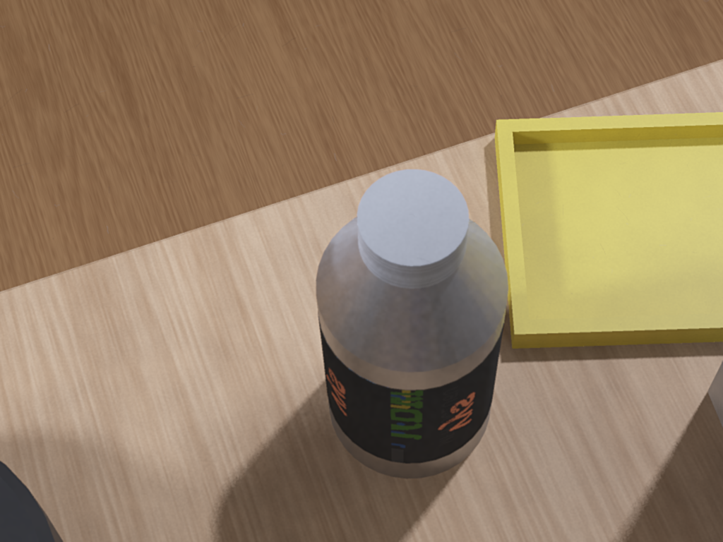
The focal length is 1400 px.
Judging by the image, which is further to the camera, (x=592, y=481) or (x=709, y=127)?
(x=709, y=127)

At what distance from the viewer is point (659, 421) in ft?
1.584

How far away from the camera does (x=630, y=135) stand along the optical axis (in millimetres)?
531

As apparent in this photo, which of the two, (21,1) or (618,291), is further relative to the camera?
(21,1)

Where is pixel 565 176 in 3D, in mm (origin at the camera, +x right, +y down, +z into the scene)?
(77, -35, 527)

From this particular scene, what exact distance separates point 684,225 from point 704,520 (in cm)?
11.1

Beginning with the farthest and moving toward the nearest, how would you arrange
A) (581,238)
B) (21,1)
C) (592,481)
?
(21,1), (581,238), (592,481)

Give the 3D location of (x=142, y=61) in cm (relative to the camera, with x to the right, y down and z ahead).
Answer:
(-23.7, -22.8, 151.8)

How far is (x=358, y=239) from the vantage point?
382 mm

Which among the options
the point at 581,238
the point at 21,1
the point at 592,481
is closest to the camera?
the point at 592,481

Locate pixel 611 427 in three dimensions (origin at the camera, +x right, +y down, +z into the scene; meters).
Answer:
(0.086, 0.054, 0.482)

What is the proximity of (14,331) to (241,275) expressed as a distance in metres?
0.084

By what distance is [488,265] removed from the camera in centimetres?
40.1

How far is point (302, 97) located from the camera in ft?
4.888

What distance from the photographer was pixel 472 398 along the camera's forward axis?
0.432 m

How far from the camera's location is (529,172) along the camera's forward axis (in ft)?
1.732

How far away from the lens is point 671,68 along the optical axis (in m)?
1.496

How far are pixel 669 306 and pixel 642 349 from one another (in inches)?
0.75

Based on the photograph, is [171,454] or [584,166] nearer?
[171,454]

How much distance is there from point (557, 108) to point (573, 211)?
97.6 cm

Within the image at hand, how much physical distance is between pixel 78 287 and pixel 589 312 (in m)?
0.186

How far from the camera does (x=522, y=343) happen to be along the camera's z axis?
49.3 cm

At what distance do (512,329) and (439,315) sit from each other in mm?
111
